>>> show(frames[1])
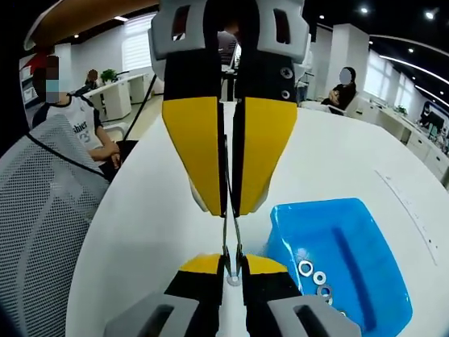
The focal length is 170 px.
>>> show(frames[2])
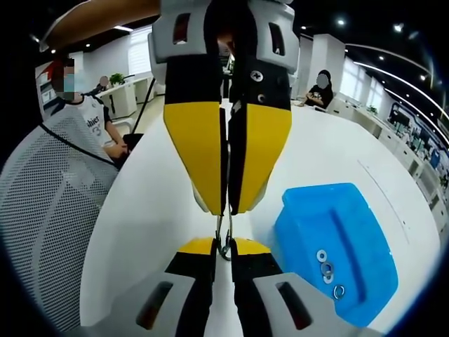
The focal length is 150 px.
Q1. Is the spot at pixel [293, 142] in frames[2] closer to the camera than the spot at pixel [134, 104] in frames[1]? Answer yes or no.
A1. yes

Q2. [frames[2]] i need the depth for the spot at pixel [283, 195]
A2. 132 millimeters

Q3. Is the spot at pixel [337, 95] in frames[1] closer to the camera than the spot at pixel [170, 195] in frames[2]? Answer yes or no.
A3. no

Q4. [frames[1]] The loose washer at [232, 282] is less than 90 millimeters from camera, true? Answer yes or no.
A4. no

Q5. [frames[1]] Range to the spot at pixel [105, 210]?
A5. 198 millimeters

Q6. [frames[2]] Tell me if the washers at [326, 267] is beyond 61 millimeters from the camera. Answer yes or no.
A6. yes

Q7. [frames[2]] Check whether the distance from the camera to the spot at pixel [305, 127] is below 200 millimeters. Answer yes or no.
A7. no

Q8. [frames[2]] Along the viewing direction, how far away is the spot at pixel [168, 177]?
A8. 214 millimeters

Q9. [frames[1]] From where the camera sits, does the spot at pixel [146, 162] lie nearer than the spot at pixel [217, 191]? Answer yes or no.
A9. no

